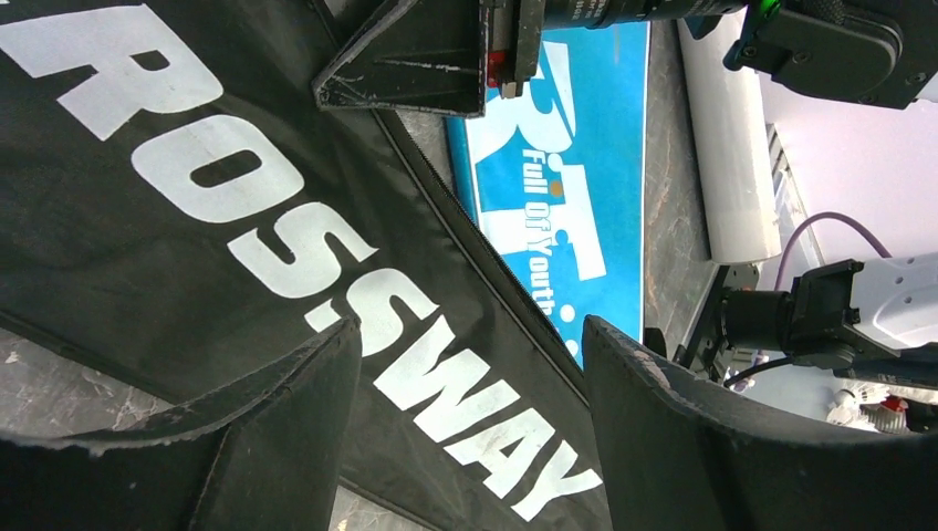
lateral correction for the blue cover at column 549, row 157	right
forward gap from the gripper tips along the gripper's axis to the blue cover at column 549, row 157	0.191 m
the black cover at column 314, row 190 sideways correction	0.070 m left
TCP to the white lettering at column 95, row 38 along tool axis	0.086 m
